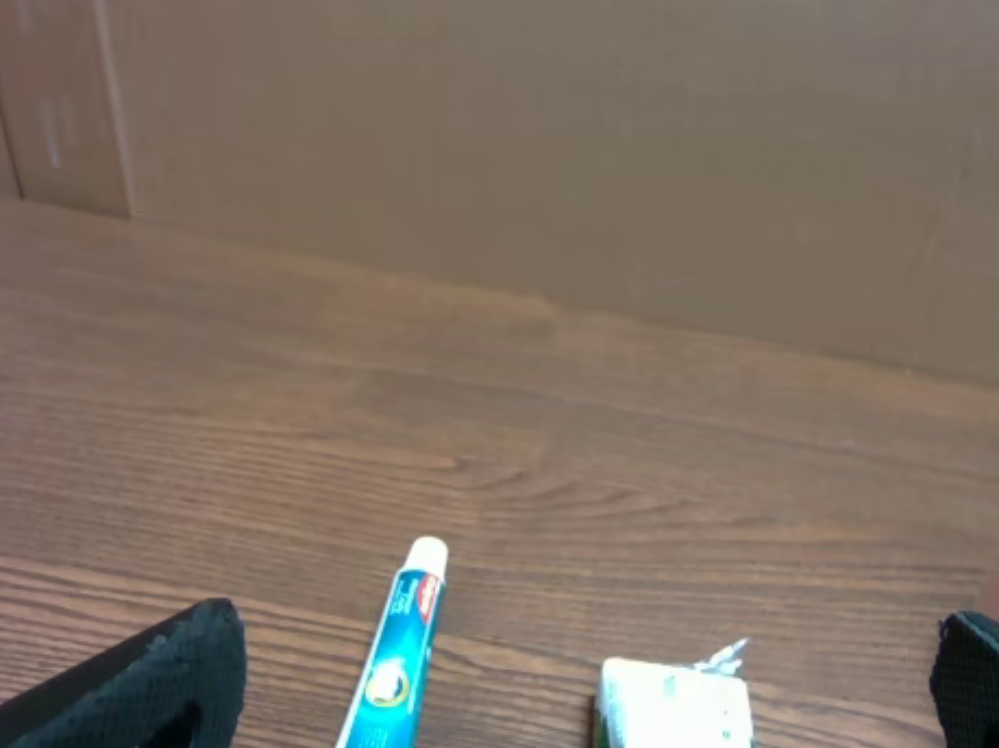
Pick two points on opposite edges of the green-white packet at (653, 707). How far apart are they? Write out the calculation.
Actual size: about 5.6 cm
Endpoints: (597, 707), (749, 707)
Size in pixels = 749 - 597 = 152 px
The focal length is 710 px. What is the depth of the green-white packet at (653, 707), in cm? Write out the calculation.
Distance = focal length * actual size / size in pixels = 710 * 5.6 / 152 = 26.2 cm
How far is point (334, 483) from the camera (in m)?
0.366
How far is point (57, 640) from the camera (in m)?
0.263
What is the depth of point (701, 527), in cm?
39.0
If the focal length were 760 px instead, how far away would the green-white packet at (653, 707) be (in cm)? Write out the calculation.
Distance = focal length * actual size / size in pixels = 760 * 5.6 / 152 = 28.0 cm
